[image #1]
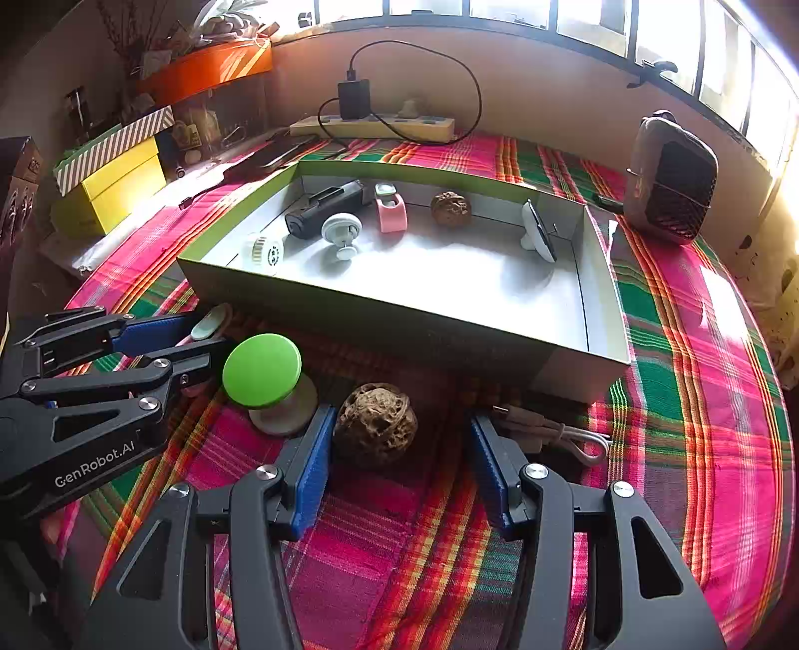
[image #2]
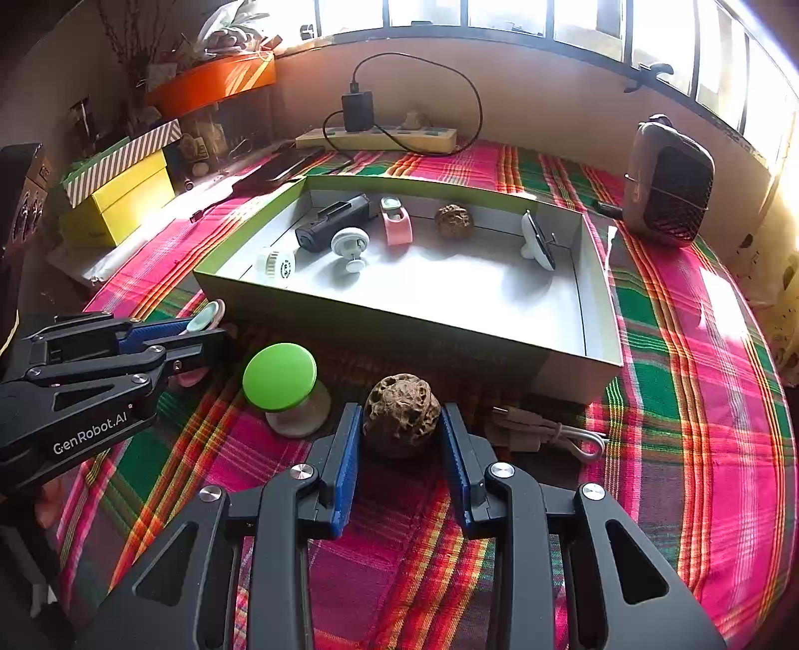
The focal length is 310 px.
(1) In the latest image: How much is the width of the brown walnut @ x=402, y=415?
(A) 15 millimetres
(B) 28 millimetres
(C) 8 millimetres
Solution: B
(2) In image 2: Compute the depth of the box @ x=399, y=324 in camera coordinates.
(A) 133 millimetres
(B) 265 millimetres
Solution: A
